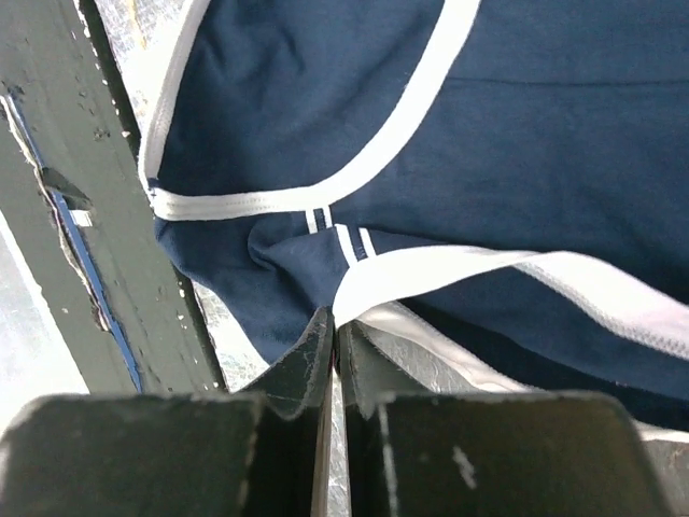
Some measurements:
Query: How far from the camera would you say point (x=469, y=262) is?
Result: It's about 5.0 inches away.
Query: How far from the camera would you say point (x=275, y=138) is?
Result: It's about 6.0 inches away.
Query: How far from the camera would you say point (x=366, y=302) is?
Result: It's about 5.1 inches away.
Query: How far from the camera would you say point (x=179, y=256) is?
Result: It's about 6.2 inches away.
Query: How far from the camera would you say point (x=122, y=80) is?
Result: It's about 6.8 inches away.
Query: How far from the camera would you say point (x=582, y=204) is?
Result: It's about 5.0 inches away.
